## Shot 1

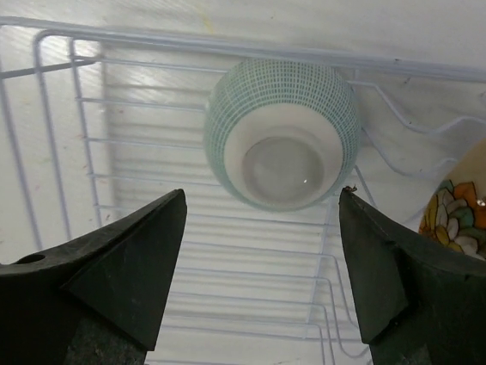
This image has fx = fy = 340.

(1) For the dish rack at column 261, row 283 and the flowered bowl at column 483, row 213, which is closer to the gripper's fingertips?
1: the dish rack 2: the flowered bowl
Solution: 2
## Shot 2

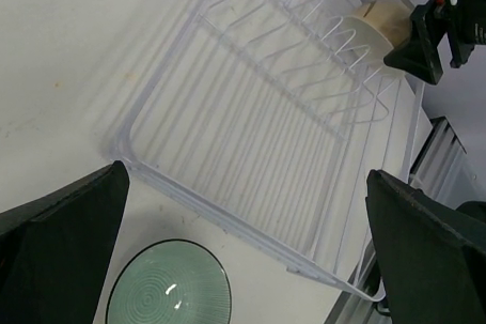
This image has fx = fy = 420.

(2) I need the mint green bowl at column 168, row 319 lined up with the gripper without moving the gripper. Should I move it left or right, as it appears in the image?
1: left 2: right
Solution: 2
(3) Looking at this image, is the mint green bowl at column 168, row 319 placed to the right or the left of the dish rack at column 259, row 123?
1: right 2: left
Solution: 2
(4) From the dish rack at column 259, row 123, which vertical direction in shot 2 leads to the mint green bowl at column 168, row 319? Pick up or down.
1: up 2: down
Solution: 2
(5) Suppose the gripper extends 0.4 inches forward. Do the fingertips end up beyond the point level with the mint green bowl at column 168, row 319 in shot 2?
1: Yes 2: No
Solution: 2
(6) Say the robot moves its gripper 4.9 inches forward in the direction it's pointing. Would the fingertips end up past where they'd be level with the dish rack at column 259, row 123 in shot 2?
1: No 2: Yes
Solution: 1
